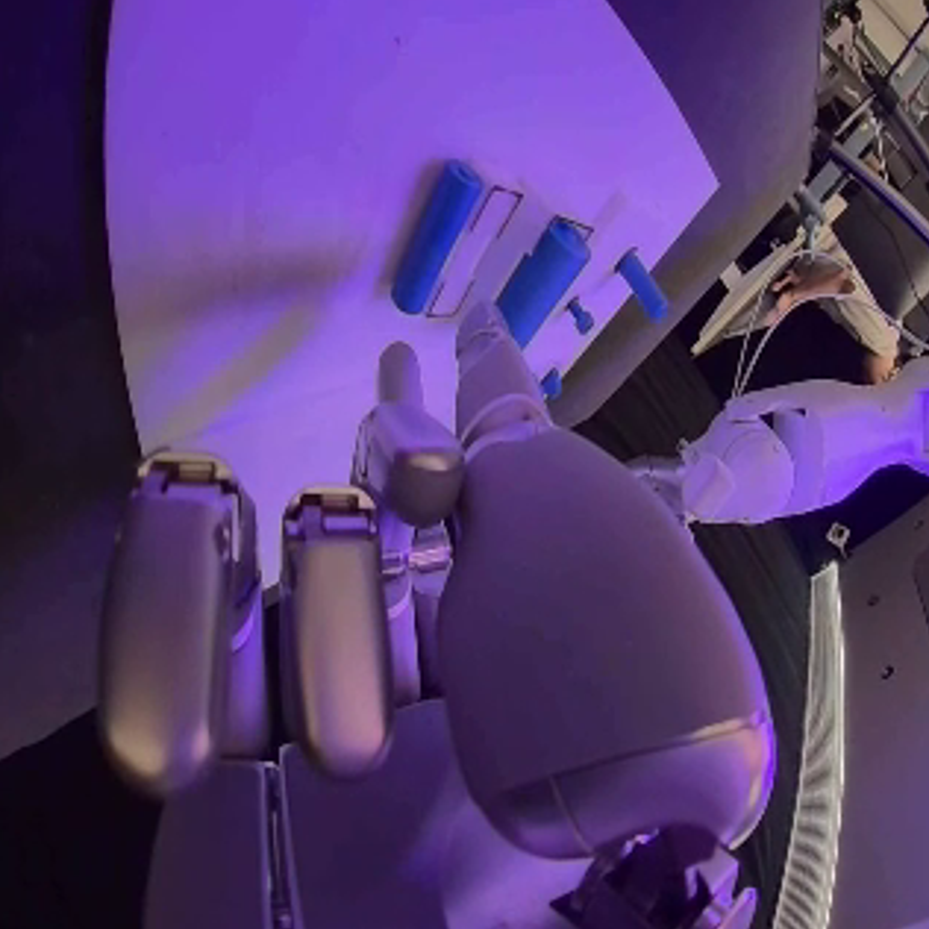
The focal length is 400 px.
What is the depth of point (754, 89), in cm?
19.1
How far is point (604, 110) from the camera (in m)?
0.141
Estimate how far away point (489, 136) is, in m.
0.122
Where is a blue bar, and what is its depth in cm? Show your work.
Position in the image: (454, 198)
Endpoints: (400, 309), (469, 166)
Span in the image = √((469 − 400)² + (309 − 166)²) = 159 px
Actual span ≈ 5.1 cm
Depth = focal length × actual span / span in the image = 400 × 5.1 / 159 = 12.8 cm
